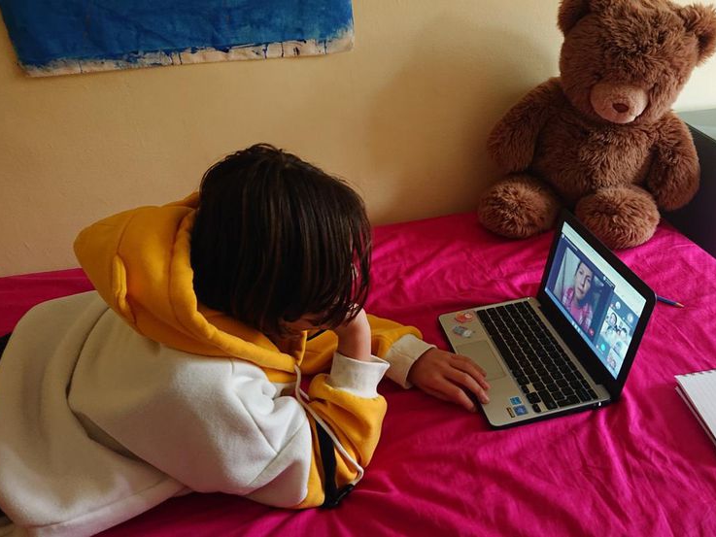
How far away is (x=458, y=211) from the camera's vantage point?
1.47m

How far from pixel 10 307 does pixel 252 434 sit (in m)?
0.76

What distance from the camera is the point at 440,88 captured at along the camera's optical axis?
129 centimetres

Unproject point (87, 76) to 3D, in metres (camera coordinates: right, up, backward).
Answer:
(-0.54, 0.39, -1.15)

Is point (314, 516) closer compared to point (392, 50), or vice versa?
point (314, 516)

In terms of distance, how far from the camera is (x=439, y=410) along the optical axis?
2.84ft

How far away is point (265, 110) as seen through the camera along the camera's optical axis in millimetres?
1242

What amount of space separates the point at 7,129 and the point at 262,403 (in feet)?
2.92

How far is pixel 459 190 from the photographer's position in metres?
1.44

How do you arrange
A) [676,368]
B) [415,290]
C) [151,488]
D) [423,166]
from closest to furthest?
[151,488]
[676,368]
[415,290]
[423,166]

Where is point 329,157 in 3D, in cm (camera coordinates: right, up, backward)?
(-7, 26, -132)

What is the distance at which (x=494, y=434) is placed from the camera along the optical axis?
81 centimetres

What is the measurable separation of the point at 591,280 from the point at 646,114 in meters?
0.50

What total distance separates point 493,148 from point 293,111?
0.46 m

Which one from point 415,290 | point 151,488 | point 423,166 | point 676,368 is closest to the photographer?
point 151,488

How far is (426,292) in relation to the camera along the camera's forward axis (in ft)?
3.69

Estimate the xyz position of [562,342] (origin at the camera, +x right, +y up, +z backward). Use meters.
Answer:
(0.34, -0.12, -0.93)

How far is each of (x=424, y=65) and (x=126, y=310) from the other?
2.93ft

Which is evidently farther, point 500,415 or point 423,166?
point 423,166

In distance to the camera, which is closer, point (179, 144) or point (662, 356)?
point (662, 356)

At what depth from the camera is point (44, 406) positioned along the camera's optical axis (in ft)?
2.35

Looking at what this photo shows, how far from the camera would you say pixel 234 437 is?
2.18 ft

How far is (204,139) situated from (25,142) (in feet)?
1.18
